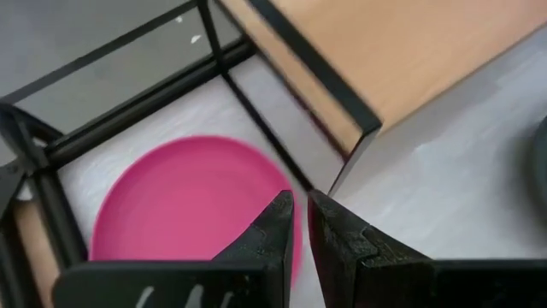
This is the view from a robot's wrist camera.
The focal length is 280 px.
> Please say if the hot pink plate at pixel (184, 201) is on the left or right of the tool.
Left
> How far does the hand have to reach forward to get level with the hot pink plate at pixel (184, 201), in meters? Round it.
0.16m
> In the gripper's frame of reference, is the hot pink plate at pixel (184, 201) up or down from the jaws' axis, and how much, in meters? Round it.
0.09m down
